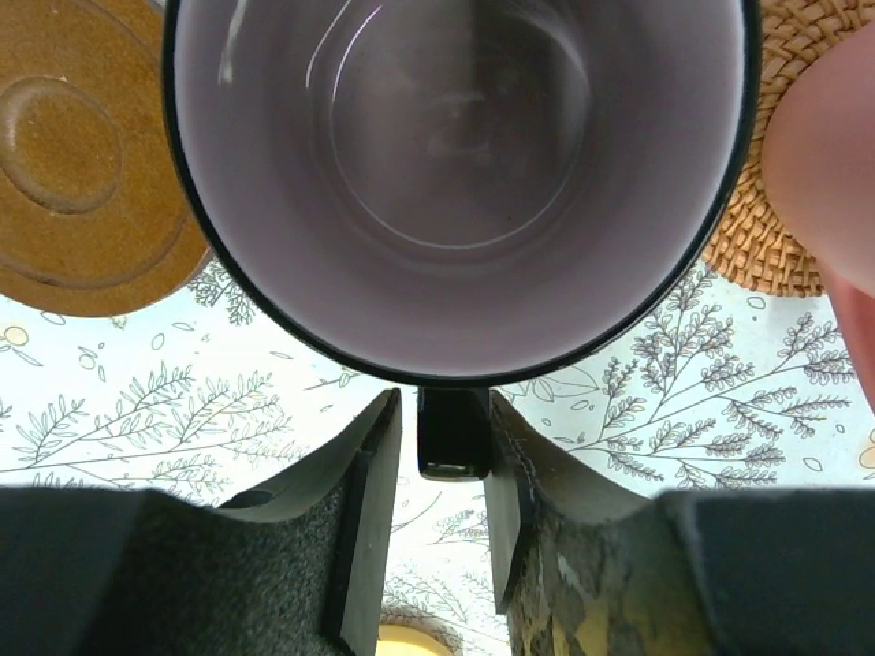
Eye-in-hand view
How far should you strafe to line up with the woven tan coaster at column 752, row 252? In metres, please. 0.103 m right
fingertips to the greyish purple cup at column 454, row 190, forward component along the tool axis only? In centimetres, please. Roughly 5.8 cm
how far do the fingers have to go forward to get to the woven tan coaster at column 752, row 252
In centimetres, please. Roughly 5.2 cm
